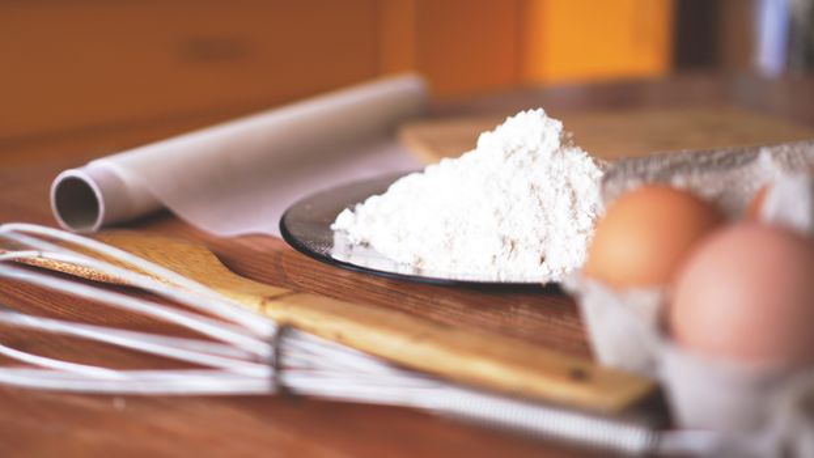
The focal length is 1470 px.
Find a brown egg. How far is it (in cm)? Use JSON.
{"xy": [648, 236], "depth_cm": 53.7}
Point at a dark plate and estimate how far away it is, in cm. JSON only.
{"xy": [364, 258], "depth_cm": 67.8}
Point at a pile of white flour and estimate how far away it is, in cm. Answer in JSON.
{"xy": [490, 208], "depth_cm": 66.9}
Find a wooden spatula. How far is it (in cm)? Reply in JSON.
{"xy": [395, 331], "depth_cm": 57.5}
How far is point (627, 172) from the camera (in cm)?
58.2
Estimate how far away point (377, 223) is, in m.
0.700
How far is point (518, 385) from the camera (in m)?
0.538
